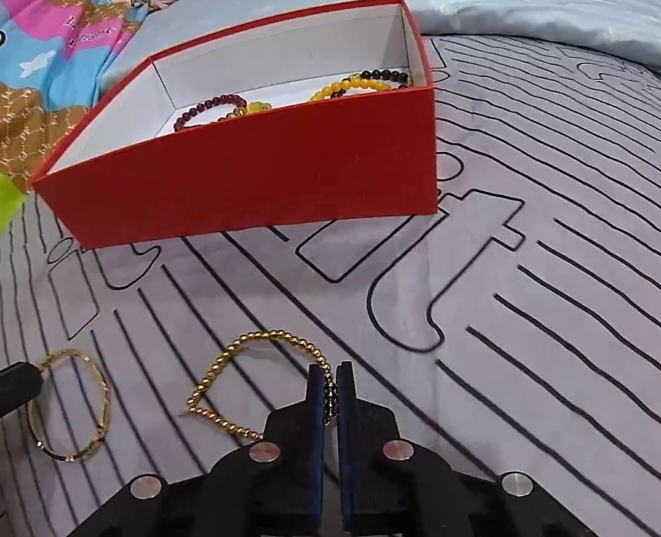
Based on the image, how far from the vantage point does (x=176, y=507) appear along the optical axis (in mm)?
63

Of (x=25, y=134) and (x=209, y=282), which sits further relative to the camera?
(x=25, y=134)

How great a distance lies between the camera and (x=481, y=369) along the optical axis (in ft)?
0.42

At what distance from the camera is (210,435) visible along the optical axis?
0.14 meters

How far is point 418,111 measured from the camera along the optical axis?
134mm

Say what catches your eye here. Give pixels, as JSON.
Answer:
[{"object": "gold bead bracelet", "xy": [230, 361]}]

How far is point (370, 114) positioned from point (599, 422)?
5.63 inches

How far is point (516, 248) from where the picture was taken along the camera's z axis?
155mm

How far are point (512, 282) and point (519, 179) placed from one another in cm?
6.7

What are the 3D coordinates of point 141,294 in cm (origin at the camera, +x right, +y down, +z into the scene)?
(-10.1, 1.3, 18.7)

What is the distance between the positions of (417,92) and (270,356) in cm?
11.8

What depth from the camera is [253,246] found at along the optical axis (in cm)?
18.9

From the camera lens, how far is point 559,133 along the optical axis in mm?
198

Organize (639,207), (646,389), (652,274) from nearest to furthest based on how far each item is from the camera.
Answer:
(646,389) < (652,274) < (639,207)

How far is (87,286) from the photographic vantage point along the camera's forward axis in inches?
7.97

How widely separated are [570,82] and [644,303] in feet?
0.68

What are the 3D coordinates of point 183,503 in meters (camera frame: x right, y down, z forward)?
(-0.031, 0.049, 0.064)

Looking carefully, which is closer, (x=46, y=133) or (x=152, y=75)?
(x=152, y=75)
